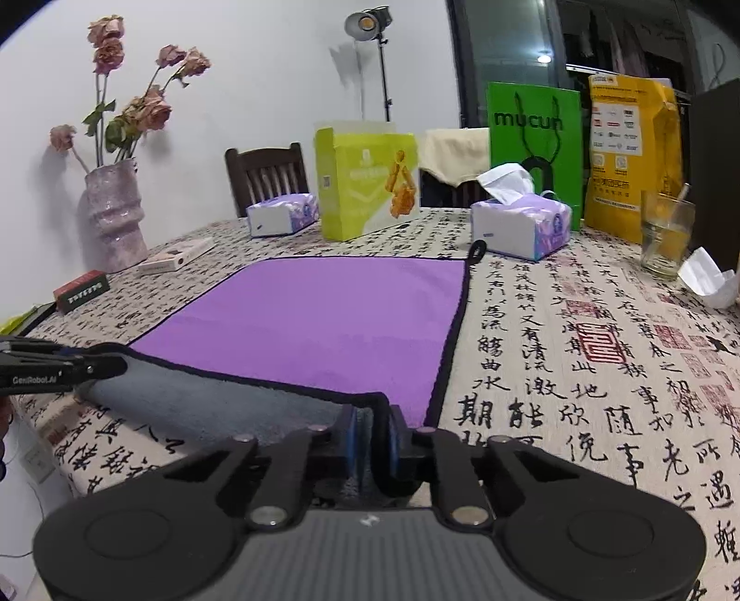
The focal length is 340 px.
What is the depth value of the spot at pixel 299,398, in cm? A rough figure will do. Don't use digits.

seventeen centimetres

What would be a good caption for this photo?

Robot grippers handling a purple and gray cloth on a table

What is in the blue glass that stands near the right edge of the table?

The glass isn't blue; it's clear, with what looks like a thin stick in it.

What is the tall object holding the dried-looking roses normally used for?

Displaying flowers

